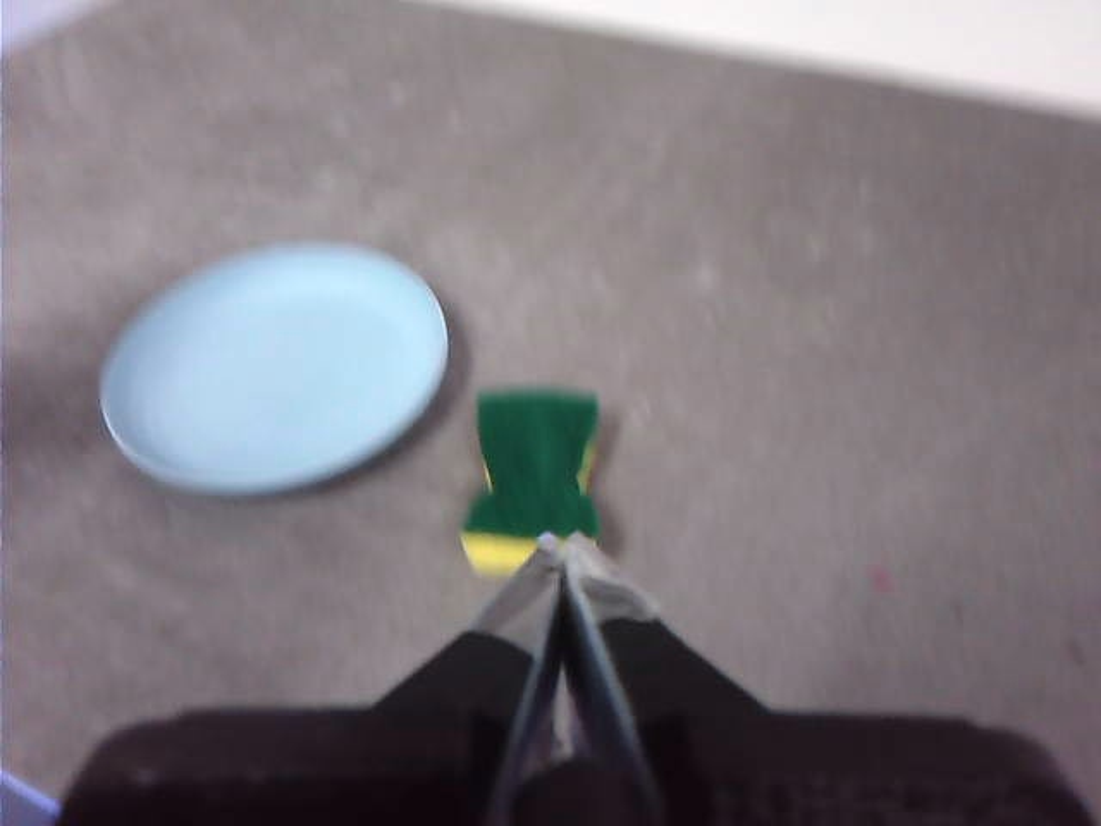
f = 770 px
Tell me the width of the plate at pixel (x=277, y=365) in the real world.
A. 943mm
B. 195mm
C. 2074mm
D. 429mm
B
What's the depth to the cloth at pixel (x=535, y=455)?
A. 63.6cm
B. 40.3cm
B
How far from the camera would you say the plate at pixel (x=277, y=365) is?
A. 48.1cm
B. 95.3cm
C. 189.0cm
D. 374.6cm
A
